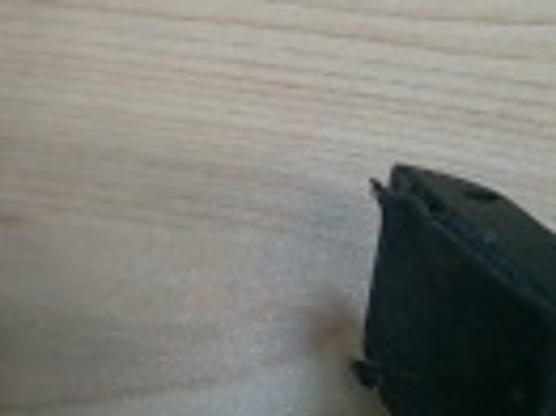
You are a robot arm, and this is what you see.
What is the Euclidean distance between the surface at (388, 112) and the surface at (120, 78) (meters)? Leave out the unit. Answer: 0.037
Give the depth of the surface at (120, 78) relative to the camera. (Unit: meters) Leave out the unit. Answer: 0.128
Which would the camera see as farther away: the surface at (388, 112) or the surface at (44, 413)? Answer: surface at (388, 112)
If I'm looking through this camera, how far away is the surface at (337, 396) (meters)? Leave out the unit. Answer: 0.110
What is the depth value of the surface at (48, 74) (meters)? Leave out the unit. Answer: 0.126
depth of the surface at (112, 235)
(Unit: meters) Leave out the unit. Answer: 0.115
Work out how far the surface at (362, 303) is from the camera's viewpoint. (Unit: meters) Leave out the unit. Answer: 0.117
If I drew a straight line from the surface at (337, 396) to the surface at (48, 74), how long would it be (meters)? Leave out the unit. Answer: 0.058
